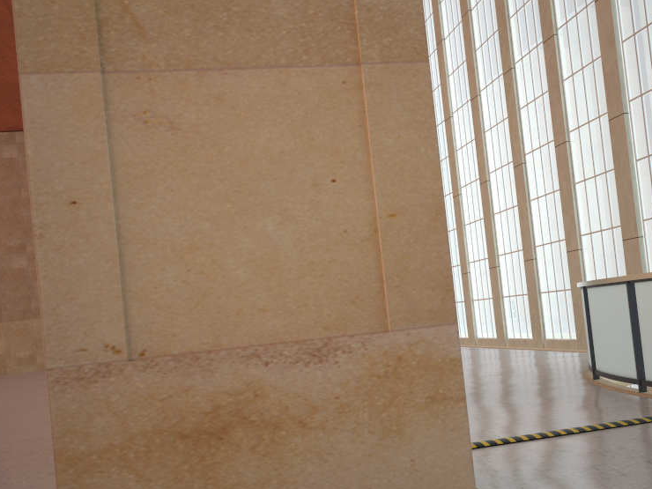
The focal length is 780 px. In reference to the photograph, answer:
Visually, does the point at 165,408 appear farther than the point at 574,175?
No

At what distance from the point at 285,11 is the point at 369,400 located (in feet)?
9.90

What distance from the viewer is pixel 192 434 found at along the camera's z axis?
218 inches

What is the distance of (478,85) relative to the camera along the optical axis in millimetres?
31827

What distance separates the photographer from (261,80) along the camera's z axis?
19.5 feet

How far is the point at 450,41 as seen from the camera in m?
34.6

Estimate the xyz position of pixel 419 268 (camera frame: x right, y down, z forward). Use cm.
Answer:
(72, 18, 598)

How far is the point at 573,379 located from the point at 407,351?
9338mm

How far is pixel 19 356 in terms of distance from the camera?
56061 millimetres

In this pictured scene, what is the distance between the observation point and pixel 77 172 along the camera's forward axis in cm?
559

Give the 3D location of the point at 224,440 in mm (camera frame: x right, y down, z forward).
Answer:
(-732, 1413, 5566)

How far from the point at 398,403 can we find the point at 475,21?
28.5 m

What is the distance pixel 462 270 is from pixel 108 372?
30419 millimetres

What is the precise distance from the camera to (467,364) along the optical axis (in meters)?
20.4

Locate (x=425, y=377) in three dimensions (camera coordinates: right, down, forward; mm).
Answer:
(758, 1018, 5896)

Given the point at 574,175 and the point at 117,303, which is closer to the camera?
the point at 117,303

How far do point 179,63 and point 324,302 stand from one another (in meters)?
2.05

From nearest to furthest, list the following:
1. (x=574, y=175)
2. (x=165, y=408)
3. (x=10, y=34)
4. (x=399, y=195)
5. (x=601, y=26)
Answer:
(x=165, y=408), (x=399, y=195), (x=601, y=26), (x=574, y=175), (x=10, y=34)

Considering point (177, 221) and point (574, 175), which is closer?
point (177, 221)

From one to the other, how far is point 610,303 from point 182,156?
8.69 m

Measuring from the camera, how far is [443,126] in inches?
1430

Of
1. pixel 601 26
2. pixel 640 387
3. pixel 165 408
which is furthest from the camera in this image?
pixel 601 26

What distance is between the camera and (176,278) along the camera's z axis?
5.67 m
